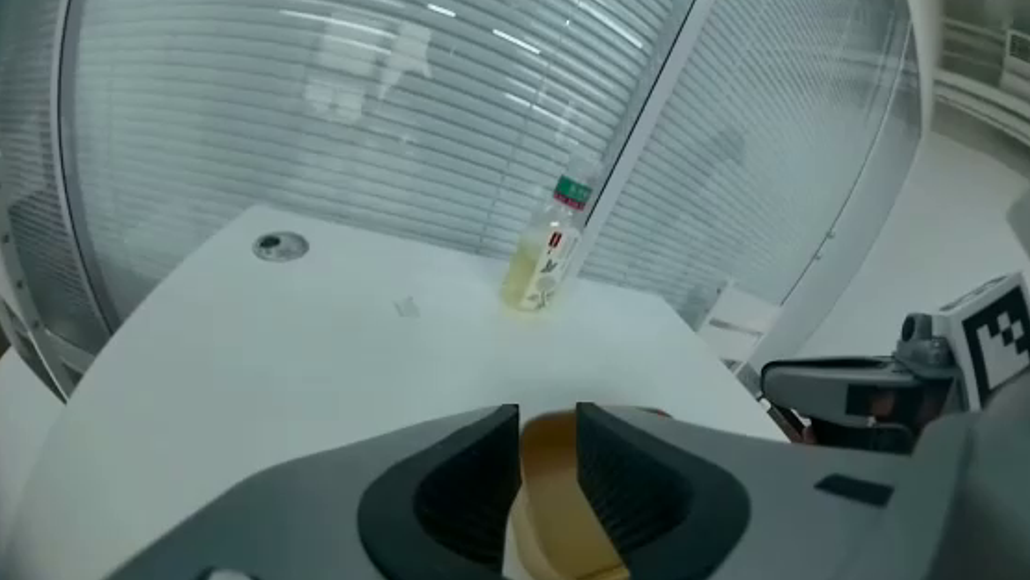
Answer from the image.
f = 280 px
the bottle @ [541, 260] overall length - 7.4 in
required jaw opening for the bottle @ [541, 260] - 2.3 in
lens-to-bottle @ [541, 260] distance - 12.5 in
